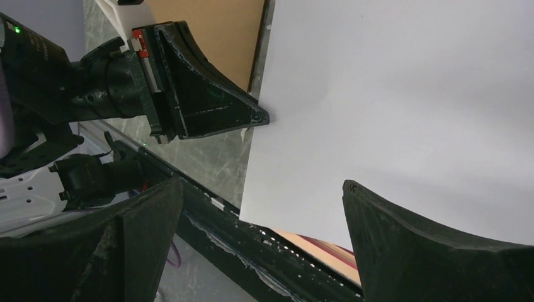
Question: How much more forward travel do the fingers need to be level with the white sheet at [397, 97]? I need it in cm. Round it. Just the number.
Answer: 12

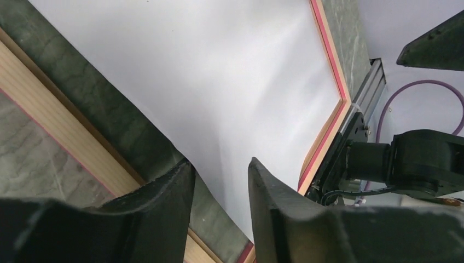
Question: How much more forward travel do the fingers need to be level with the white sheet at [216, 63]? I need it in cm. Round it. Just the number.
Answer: 11

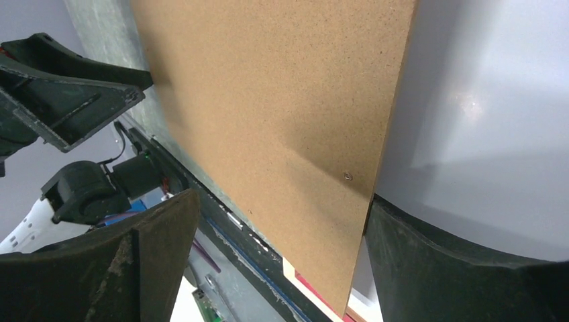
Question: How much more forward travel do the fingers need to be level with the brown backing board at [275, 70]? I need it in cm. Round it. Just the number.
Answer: 5

